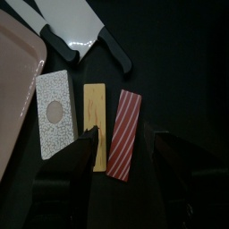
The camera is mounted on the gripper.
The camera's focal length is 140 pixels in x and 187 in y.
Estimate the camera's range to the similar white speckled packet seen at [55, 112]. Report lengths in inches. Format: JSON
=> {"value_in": 6.5}
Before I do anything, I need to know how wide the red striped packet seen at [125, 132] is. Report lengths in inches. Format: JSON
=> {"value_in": 1.0}
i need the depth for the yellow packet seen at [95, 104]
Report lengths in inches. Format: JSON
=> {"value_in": 6.7}
